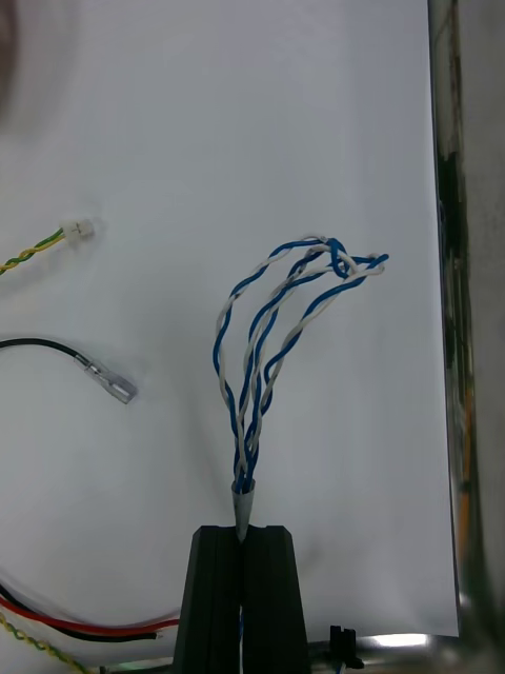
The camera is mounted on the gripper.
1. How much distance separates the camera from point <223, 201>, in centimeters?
Approximately 12.1 cm
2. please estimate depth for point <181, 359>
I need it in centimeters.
Approximately 13.5 cm
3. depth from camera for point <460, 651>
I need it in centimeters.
Approximately 15.7 cm
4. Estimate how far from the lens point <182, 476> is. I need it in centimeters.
Approximately 14.7 cm
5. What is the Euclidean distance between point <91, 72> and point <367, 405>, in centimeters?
Approximately 13.0 cm
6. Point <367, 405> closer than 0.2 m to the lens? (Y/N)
Y
